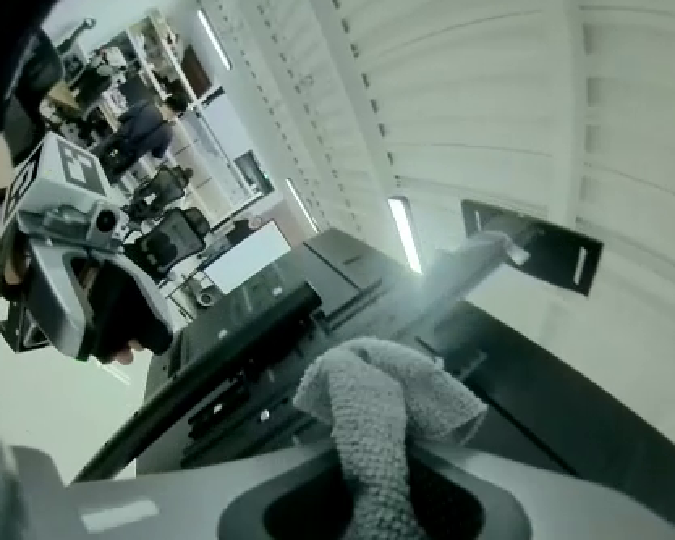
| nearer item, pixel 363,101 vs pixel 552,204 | pixel 552,204 |
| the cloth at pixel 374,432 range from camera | 0.073 metres |
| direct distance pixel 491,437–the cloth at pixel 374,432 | 0.230 metres |
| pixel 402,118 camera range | 1.863 metres |
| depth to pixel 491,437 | 0.191 metres |
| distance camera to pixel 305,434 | 0.210 metres |
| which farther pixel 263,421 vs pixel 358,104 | pixel 358,104 |
